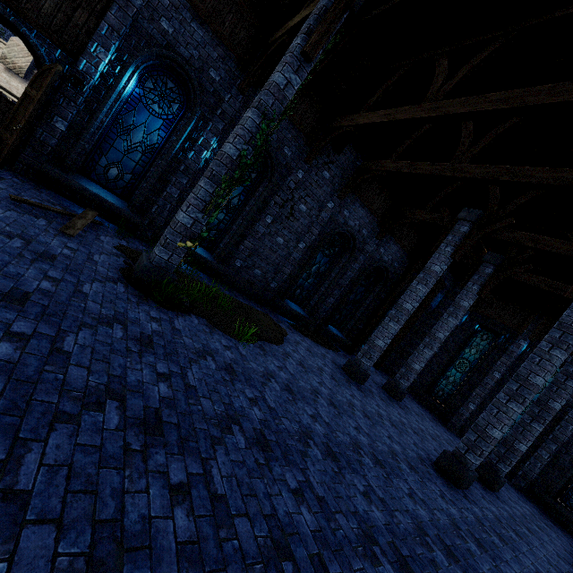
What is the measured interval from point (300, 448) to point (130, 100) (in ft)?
30.7

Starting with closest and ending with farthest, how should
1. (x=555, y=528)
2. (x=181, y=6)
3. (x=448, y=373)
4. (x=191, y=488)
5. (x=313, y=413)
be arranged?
(x=191, y=488) → (x=313, y=413) → (x=181, y=6) → (x=555, y=528) → (x=448, y=373)

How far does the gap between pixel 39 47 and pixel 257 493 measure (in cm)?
977

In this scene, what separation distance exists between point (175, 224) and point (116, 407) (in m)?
3.71

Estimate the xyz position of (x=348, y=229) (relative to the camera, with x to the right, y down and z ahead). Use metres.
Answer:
(2.59, -2.36, 11.91)

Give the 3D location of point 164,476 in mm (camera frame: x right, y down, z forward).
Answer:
(-1037, 1615, 2432)

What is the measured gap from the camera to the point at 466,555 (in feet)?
14.6

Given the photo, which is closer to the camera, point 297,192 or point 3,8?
point 3,8

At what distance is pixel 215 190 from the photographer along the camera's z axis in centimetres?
561

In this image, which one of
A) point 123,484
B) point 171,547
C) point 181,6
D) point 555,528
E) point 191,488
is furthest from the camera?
point 555,528

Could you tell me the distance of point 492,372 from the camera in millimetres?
13992

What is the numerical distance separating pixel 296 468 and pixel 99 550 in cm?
243

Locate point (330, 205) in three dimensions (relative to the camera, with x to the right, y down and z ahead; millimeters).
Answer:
(1750, -3199, 11312)

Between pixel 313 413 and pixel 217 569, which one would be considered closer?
pixel 217 569

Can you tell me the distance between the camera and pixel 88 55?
6762 mm

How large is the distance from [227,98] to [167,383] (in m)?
8.24

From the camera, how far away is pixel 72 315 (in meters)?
3.55

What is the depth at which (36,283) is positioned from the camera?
3.65m

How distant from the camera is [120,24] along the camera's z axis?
22.3 feet

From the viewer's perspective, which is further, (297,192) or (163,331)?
(297,192)

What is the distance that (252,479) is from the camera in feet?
9.95

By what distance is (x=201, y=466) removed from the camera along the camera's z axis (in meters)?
2.77

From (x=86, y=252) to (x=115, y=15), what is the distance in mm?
5807
